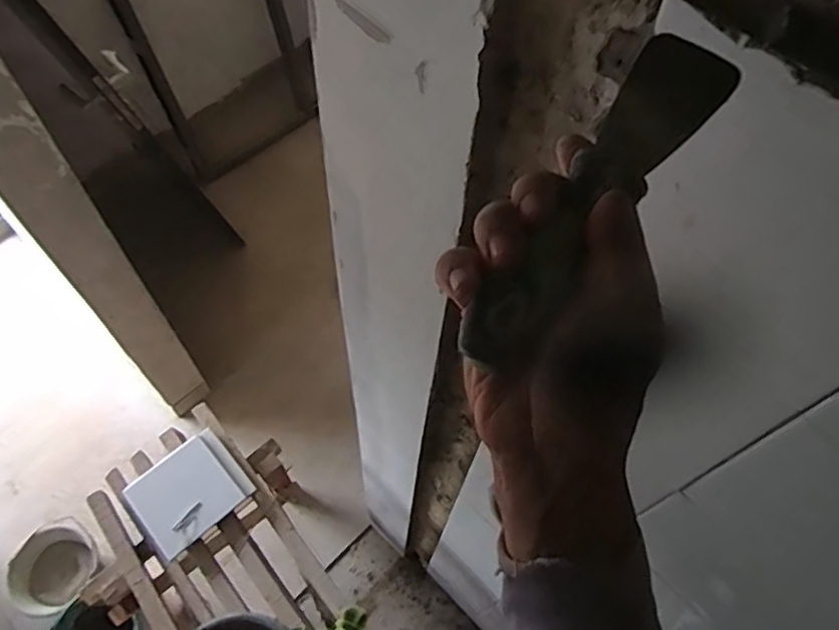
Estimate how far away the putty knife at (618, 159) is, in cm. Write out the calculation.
Edges: (703, 48), (483, 368)
True size across the line of sight ≈ 16.7 cm
Size in pixels = √((703 - 483)² + (368 - 48)²) = 388 px
Focal length ≈ 620 px
Distance = focal length · true size / size in pixels = 620 · 16.7 / 388 = 26.7 cm
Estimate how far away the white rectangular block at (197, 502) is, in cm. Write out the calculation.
Edges: (141, 529), (234, 458)
True size across the line of sight ≈ 26.8 cm
Size in pixels = √((234 - 141)² + (529 - 458)²) = 117 px
Distance = focal length · true size / size in pixels = 620 · 26.8 / 117 = 142.0 cm
